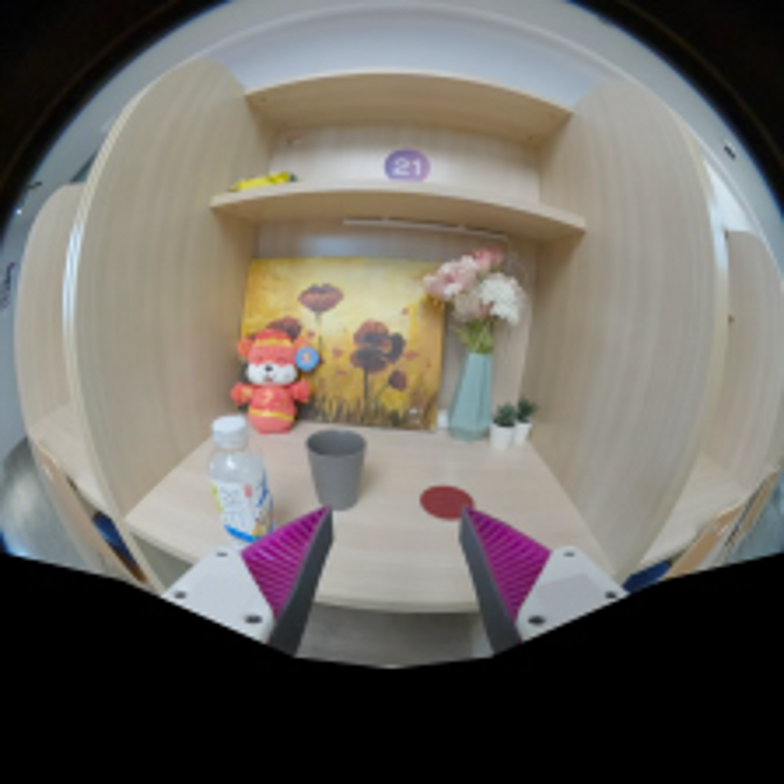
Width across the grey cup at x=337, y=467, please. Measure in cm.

It measures about 7cm.

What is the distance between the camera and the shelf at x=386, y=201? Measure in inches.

20in, roughly.

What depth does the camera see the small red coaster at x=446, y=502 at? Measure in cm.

Approximately 47cm.

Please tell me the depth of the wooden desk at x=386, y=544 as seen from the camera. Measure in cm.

I'd estimate 38cm.

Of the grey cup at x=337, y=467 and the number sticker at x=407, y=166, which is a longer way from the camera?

Farther: the number sticker

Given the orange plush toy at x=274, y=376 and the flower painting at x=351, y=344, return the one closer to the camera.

The orange plush toy, by the look of it.

